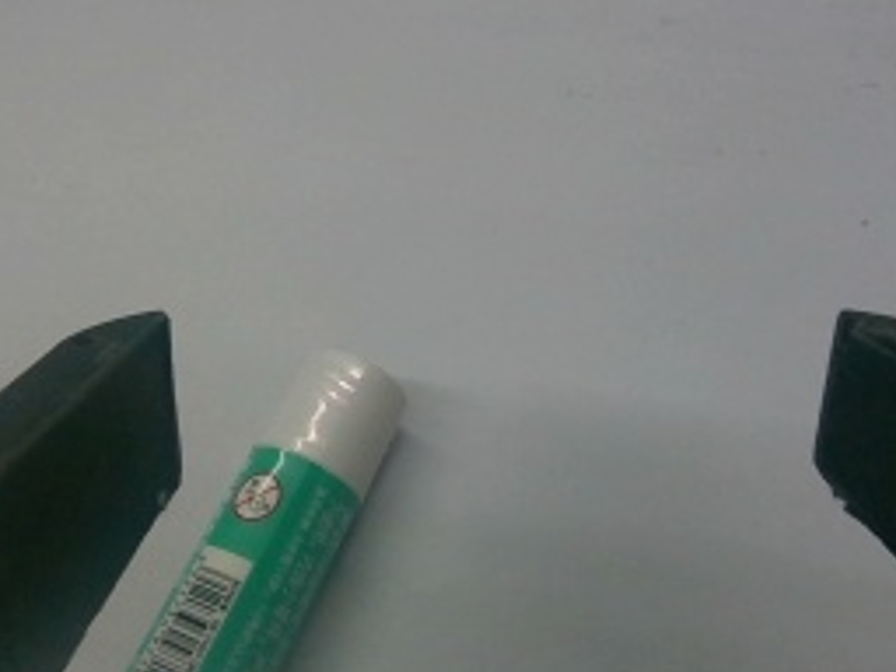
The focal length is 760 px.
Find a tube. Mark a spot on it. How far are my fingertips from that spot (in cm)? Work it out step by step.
Where the fingertips would meet: at (485, 344), depth ≈ 11.2 cm
Tube: at (281, 579), depth ≈ 14.0 cm
Forward = object depth − fingertip depth = 14.0 − 11.2 = 2.8 cm
Right of the fingertips ≈ -3.5 cm
Down from the fingertips ≈ 4.5 cm
Total distance = √(forward² + right² + down²) = √(2.8² + (-3.5)² + 4.5²) = 6.4 cm
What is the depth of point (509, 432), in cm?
17.6
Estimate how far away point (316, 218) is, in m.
0.224
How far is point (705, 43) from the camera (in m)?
0.255
